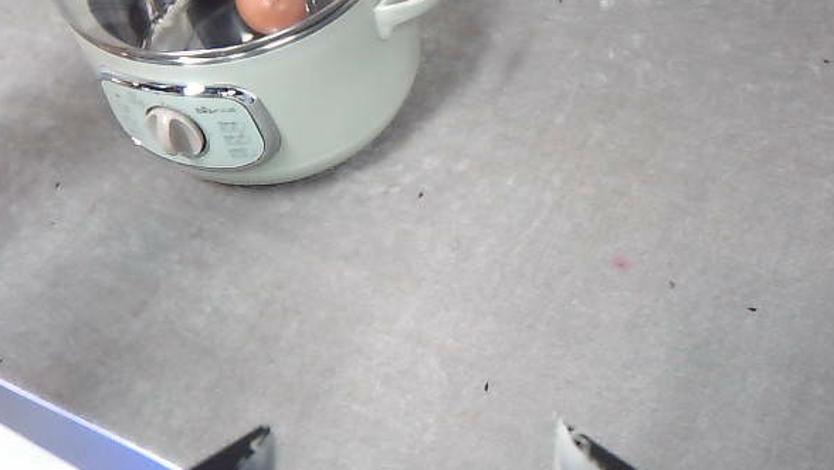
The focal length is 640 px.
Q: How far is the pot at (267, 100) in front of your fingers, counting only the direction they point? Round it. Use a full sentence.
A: To be level with the pot, the gripper must still advance 0.31 metres.
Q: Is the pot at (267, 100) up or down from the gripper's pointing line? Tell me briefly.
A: Shift up.
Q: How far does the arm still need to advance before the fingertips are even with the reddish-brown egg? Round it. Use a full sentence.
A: Counting only the direction the gripper points, the reddish-brown egg is ahead of the jaw tips by 0.41 metres.
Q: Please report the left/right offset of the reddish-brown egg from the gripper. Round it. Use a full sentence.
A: The arm's lateral step to align the jaws with the reddish-brown egg is 0.11 metres to the left.
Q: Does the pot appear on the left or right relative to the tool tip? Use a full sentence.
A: With the gripper as reference, the pot sits to the left.
